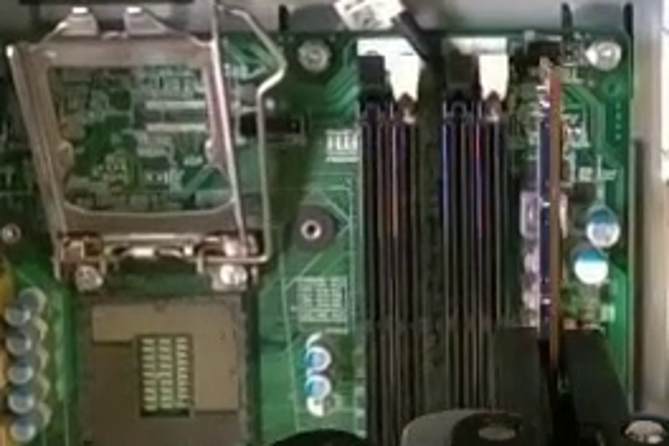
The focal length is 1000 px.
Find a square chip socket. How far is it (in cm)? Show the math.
Position in the image: (163, 356)
Opposite edges: (84, 377), (244, 377)
Size in pixels = 244 − 84 = 160 px
True size ≈ 4.0 cm
Depth = focal length × true size / size in pixels = 1000 × 4.0 / 160 = 25.0 cm
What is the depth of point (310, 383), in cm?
25.5
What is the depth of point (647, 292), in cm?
26.7
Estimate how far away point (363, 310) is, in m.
0.251
